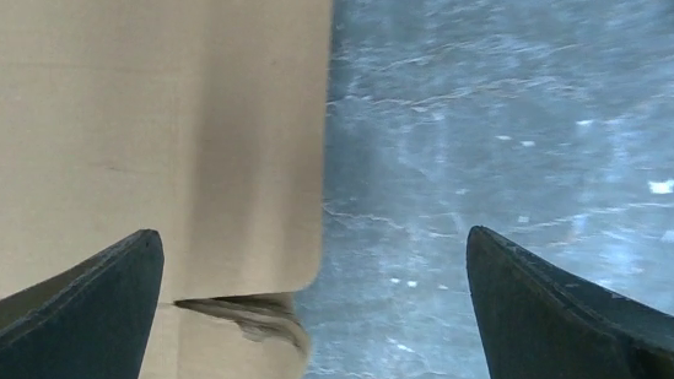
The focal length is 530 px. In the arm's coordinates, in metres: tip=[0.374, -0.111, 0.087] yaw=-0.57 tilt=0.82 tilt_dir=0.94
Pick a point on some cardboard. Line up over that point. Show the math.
Cardboard: pixel (59, 32)
Spot straight below the gripper: (305, 218)
Offset right in the picture ≈ -0.090 m
Offset up in the picture ≈ 0.070 m
Picture right, in the arm's axes = (cos(yaw), sin(yaw)) = (cos(-0.57), sin(-0.57)) = (0.842, -0.540)
Picture up, in the arm's axes = (-sin(yaw), cos(yaw)) = (0.540, 0.842)
Move = offset right · picture right + offset up · picture up = -0.090 · (0.842, -0.540) + 0.070 · (0.540, 0.842) = (-0.038, 0.108) m
New position = tip + move = (0.374, -0.111) + (-0.038, 0.108) = (0.336, -0.003) m
Length of the move = √((-0.038)² + 0.108²) = 0.114 m
Lined up before moving (within 0.02 m)? 0.114 ≥ 0.02, so no
